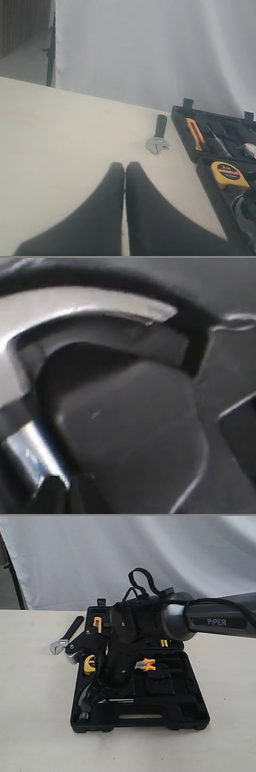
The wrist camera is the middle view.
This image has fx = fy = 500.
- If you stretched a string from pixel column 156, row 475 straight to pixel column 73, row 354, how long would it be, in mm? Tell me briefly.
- Measured point to point, pixel column 156, row 475 and pixel column 73, row 354 are 41 millimeters apart.
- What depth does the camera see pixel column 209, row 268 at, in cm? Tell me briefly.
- Looking through the camera, pixel column 209, row 268 is about 13.3 centimeters away.
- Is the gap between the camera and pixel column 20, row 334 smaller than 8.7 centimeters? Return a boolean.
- False
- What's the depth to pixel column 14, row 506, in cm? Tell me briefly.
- Pixel column 14, row 506 lies at roughly 12.6 centimeters from the camera.
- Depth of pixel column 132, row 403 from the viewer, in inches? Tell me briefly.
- In camera coordinates, pixel column 132, row 403 has a depth of 5.3 inches.
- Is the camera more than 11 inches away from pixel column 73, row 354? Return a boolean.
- False
